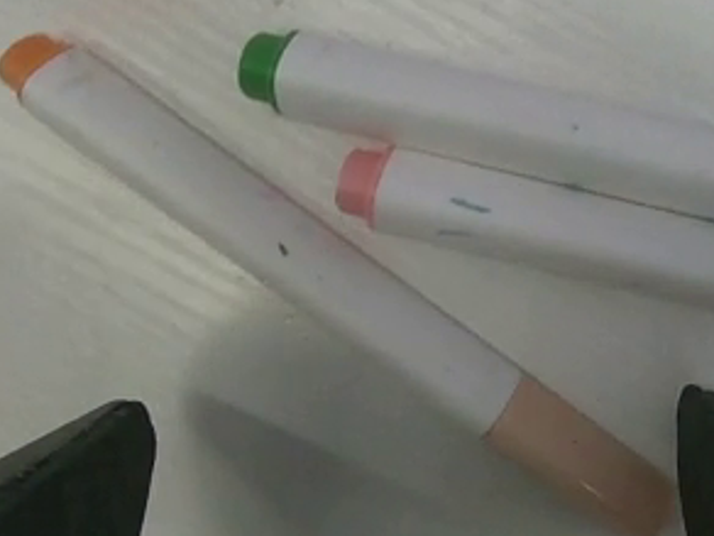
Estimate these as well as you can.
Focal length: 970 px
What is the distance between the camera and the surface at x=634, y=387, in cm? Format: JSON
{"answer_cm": 14.3}
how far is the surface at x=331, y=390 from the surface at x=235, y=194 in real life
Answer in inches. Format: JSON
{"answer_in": 1.4}
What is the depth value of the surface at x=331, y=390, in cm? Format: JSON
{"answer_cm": 15.7}
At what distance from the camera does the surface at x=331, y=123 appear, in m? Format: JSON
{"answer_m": 0.143}
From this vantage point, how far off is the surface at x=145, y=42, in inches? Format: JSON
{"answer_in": 6.0}
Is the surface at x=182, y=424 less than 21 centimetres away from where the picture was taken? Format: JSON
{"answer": true}
